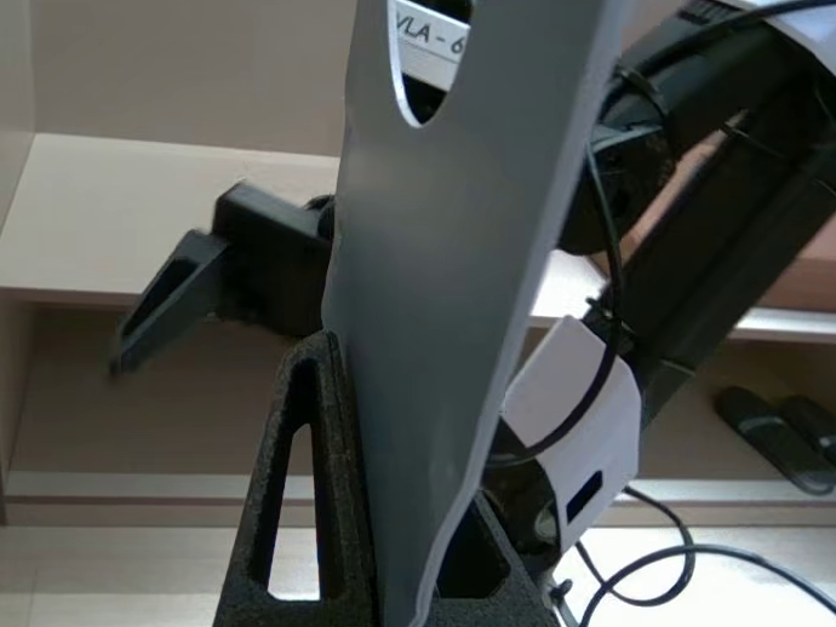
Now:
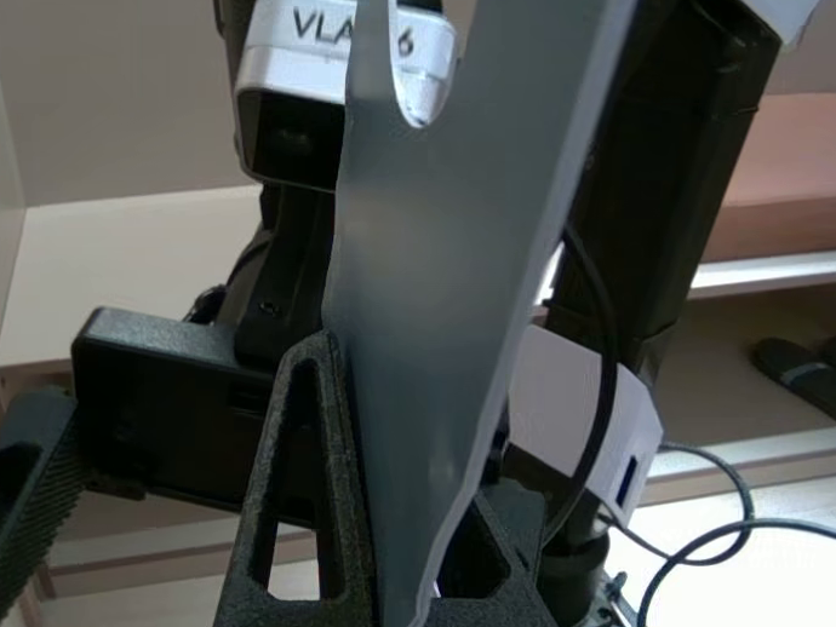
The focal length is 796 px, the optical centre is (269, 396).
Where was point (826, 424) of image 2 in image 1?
[773, 476]
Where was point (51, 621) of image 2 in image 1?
out of view
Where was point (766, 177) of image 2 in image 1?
hidden
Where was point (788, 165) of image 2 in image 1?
hidden
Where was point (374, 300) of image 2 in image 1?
on the gripper
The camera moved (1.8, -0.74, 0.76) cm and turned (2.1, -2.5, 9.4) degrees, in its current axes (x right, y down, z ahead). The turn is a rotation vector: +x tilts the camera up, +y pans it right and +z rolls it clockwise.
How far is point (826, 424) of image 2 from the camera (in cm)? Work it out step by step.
In image 1: (773, 476)
Lens distortion: too large to triangulate
Depth by eye ~ 132.3 cm
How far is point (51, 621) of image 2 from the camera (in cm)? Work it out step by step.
In image 1: out of view, so can't triangulate
Depth by eye ~ 114.7 cm
